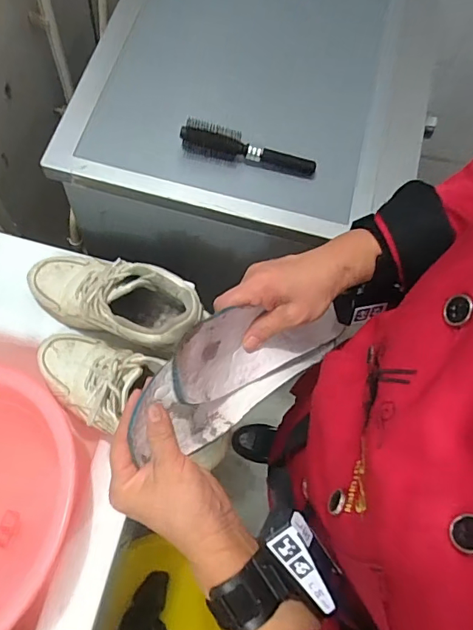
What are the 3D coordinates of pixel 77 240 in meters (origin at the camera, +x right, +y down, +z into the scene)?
(-0.313, -0.145, 0.861)

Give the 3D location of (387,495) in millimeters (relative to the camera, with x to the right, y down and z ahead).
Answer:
(75, 93, 256)

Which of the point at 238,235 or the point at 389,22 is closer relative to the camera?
the point at 238,235

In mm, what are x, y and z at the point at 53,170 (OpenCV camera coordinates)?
(-281, -217, 667)

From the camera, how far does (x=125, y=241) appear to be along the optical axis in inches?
32.18

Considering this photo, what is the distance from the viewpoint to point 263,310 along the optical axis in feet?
1.43

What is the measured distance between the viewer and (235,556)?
350mm

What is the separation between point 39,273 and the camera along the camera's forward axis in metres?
0.63

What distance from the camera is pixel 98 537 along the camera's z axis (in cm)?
56.3

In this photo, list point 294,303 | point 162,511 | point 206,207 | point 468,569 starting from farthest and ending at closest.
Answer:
point 206,207
point 294,303
point 162,511
point 468,569

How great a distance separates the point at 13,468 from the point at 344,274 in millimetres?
521

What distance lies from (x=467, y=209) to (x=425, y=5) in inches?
35.90

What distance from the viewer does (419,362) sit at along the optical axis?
0.895 ft

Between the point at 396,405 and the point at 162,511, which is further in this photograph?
the point at 162,511

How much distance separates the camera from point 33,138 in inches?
41.71

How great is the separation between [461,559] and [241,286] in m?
0.26

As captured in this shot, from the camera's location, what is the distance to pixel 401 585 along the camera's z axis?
0.762 feet

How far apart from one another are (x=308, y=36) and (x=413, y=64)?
11.88 inches

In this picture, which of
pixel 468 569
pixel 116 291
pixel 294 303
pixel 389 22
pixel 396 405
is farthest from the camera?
pixel 389 22

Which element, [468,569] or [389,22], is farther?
[389,22]

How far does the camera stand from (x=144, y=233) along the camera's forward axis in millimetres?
775

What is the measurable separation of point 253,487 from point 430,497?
3.917ft
